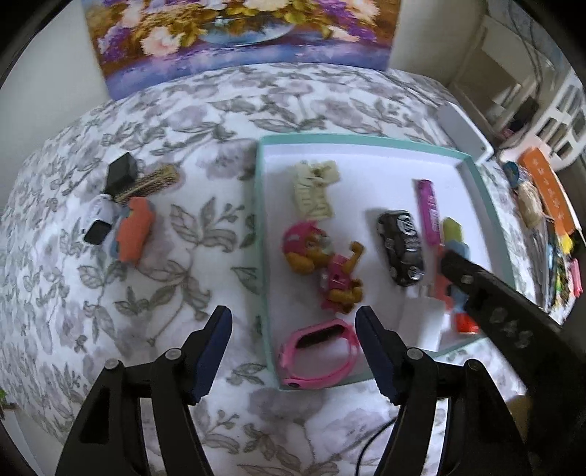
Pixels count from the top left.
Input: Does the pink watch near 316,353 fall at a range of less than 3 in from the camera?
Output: No
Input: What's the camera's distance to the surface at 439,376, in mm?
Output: 62 mm
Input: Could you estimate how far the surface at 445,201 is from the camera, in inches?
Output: 8.7 in
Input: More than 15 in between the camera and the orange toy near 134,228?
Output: No
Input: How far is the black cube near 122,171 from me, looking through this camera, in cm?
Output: 18.8 cm
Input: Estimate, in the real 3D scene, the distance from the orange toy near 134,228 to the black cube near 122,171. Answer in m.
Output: 0.079 m
